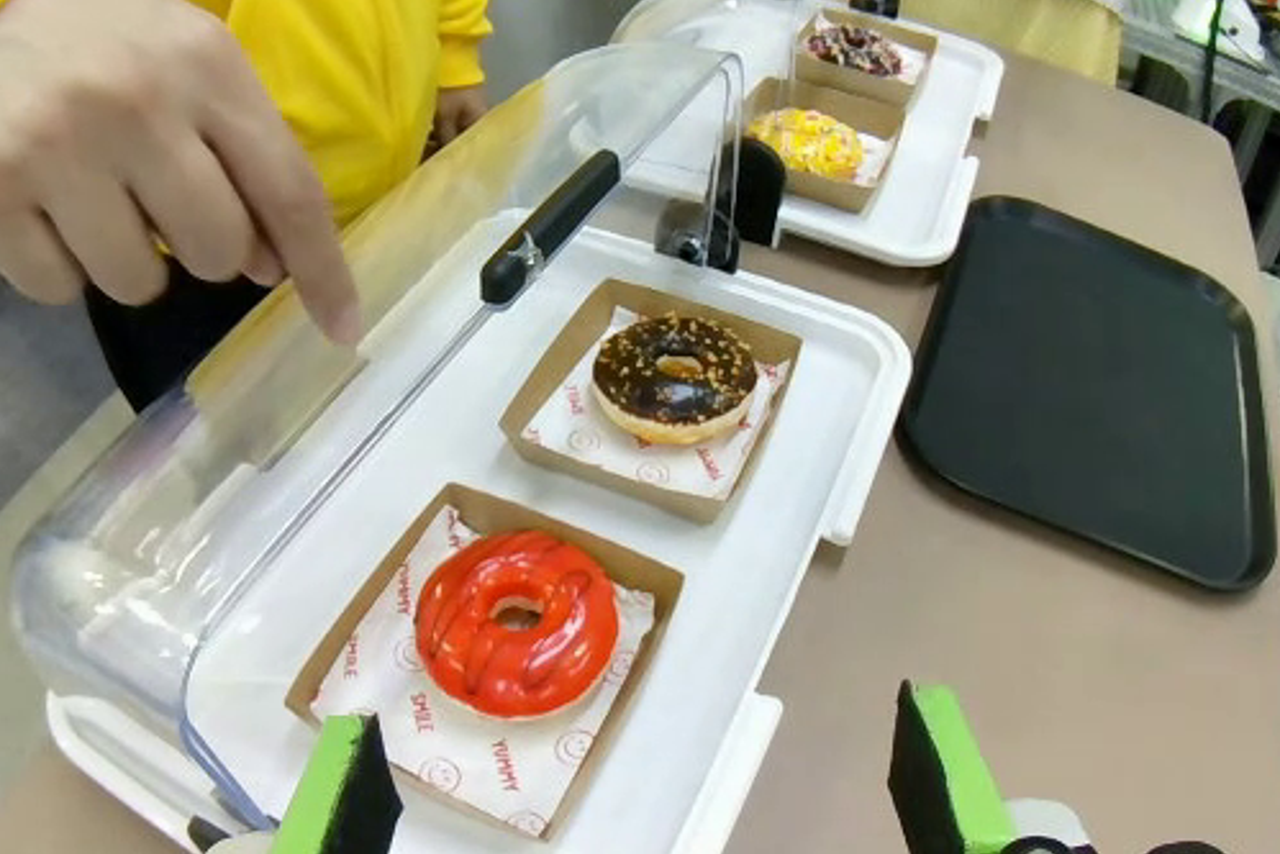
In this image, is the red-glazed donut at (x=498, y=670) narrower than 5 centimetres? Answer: No.
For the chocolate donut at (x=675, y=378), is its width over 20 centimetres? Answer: No.
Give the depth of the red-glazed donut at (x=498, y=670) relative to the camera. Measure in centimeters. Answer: 38.8 centimetres.
